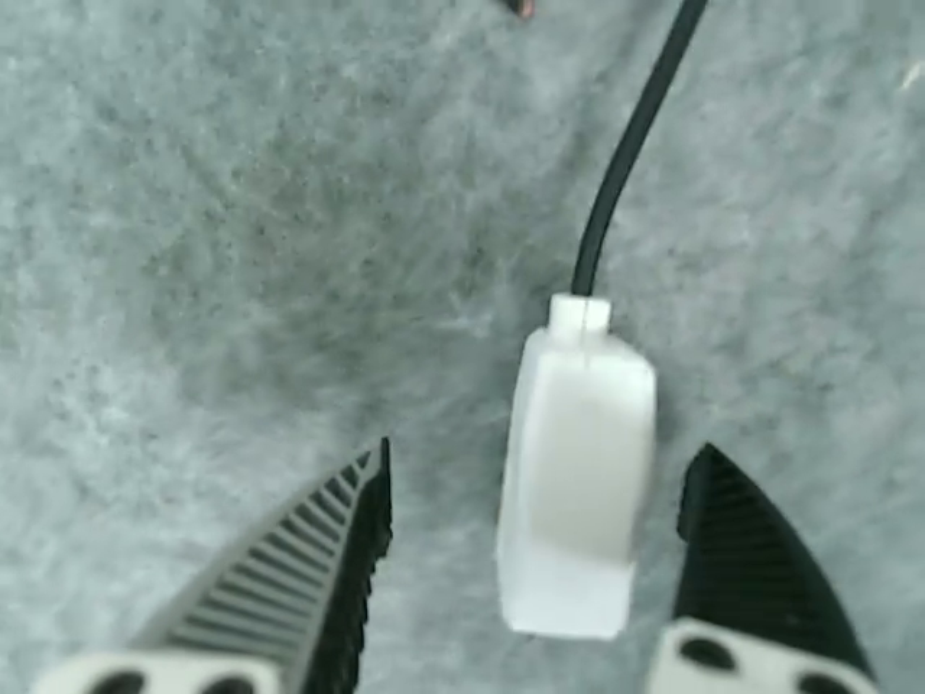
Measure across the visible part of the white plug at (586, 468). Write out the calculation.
Actual size ≈ 2.3 cm
Endpoints: (507, 459), (650, 476)
Size in the image = √((650 − 507)² + (476 − 459)²) = 144 px
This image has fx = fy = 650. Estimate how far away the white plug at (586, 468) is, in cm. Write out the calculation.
Depth = focal length × actual size ÷ size in the image = 650 × 2.3 ÷ 144 = 10.4 cm
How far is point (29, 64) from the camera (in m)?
0.094
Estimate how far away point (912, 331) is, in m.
0.109
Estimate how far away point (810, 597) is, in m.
0.082
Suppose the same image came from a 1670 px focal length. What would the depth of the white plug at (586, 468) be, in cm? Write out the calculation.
Depth = focal length × actual size ÷ size in the image = 1670 × 2.3 ÷ 144 = 26.7 cm
